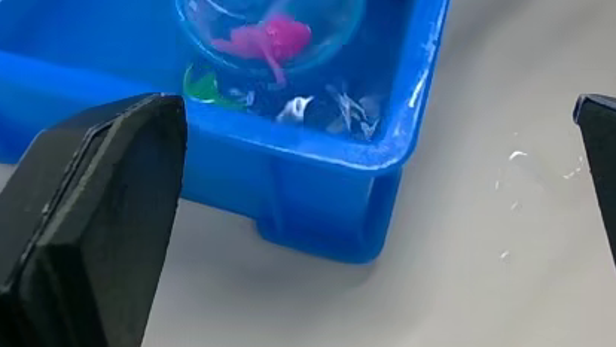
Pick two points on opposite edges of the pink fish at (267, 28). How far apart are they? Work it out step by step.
Physical span ~ 2.0 cm
Opposite edges: (251, 58), (277, 13)
Span in pixels = sqrt((277 - 251)**2 + (58 - 13)**2) = 52 px
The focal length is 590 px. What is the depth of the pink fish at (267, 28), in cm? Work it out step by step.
Depth = focal length * physical span / span in pixels = 590 * 2.0 / 52 = 22.7 cm
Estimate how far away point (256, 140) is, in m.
0.162
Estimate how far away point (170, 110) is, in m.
0.089
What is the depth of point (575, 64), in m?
0.272
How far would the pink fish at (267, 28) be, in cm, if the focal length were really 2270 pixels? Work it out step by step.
Depth = focal length * physical span / span in pixels = 2270 * 2.0 / 52 = 87.3 cm
